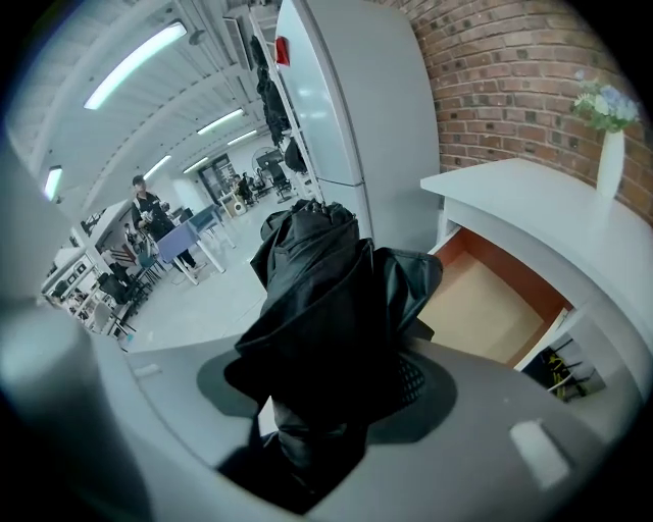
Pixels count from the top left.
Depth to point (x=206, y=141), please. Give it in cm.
310.5 cm.
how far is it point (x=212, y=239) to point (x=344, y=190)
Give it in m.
3.883 m.
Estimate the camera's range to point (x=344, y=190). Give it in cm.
66.1 cm.
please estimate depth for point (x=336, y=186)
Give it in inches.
28.6 in.
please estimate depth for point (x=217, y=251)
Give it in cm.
250.2 cm.
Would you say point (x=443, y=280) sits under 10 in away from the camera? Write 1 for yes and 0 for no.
0
